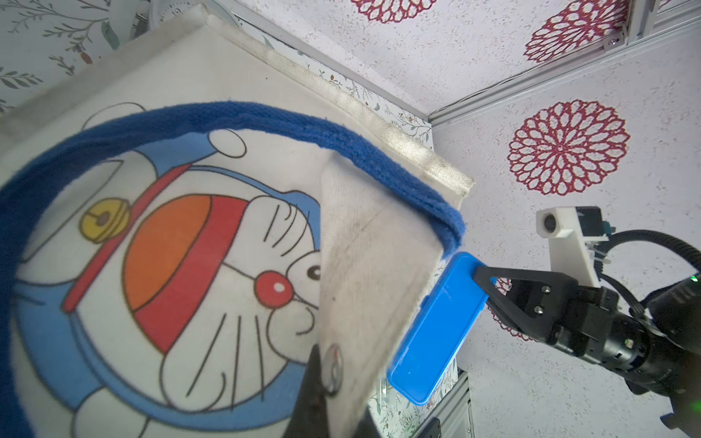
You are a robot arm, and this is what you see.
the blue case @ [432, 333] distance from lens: 25.9 cm
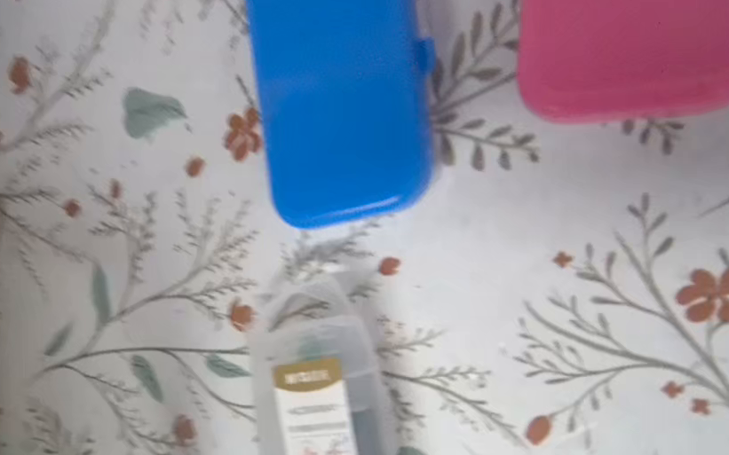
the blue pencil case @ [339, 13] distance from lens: 18.9 cm
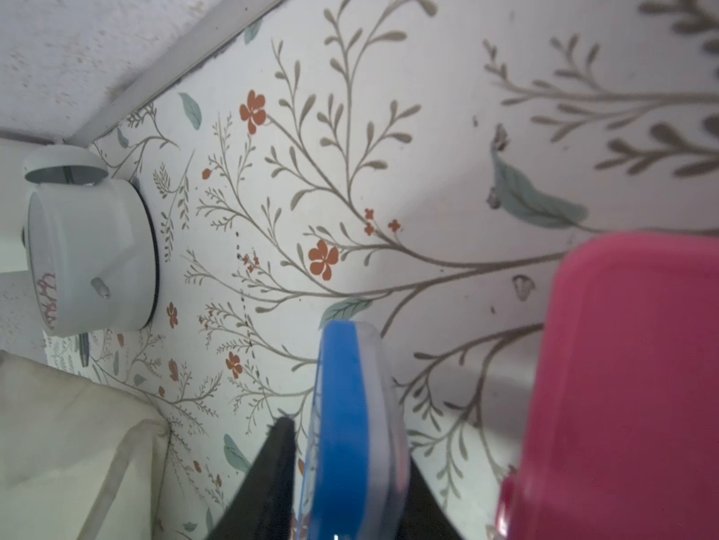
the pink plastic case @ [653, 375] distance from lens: 7.0 cm
